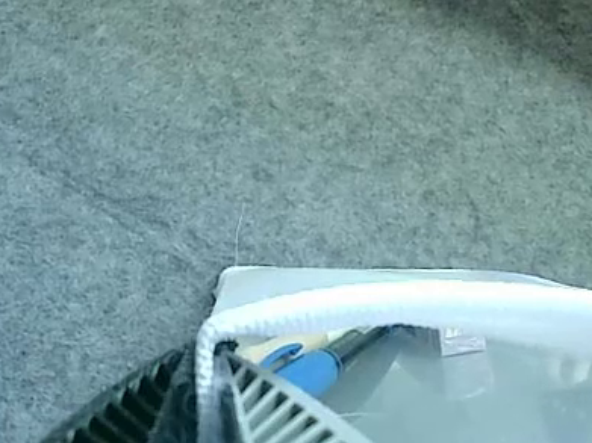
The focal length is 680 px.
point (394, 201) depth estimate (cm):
37
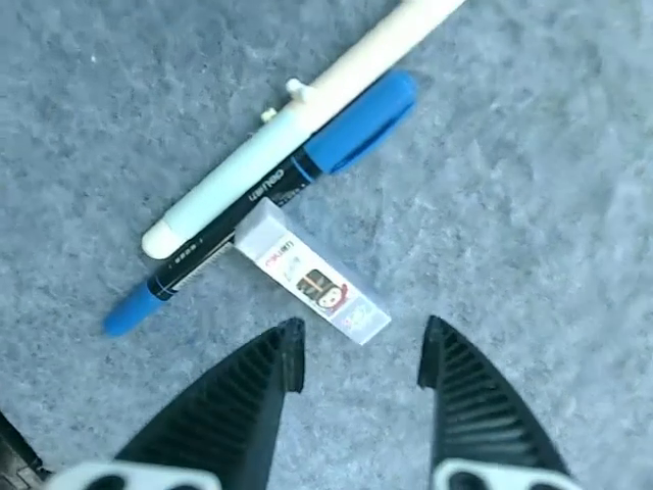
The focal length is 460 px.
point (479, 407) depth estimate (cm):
9
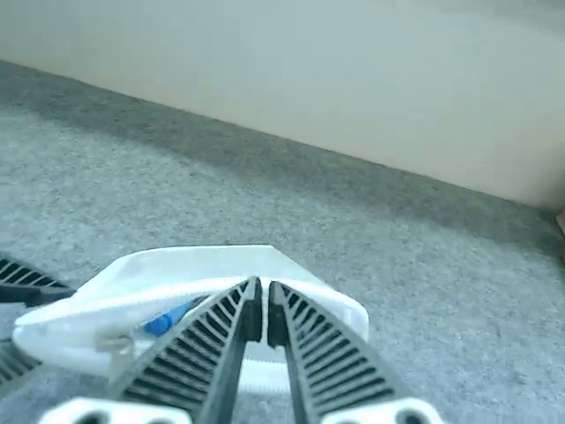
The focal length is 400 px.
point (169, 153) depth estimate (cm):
46
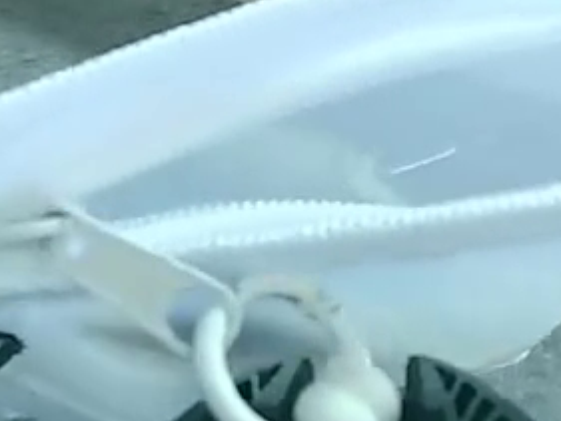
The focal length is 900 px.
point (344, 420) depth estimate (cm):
11
